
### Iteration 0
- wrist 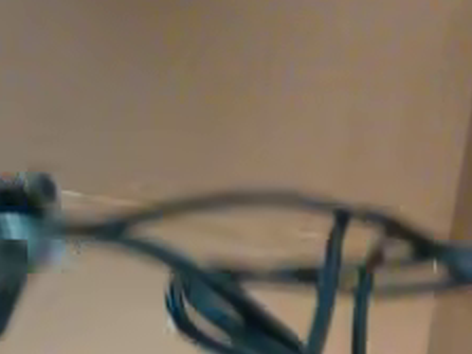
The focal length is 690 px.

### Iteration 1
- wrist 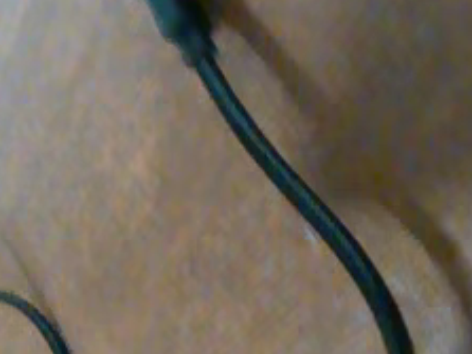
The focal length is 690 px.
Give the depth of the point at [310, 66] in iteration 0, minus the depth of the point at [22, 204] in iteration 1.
72.4 centimeters
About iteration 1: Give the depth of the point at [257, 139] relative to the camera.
approx. 10.9 centimeters
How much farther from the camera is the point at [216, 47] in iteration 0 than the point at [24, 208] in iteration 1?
72.6 centimeters
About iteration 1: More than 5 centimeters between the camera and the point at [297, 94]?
yes
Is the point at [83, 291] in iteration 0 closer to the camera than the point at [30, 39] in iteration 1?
no
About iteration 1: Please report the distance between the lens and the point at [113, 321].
approx. 17.3 centimeters
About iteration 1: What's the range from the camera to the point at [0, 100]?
approx. 20.1 centimeters
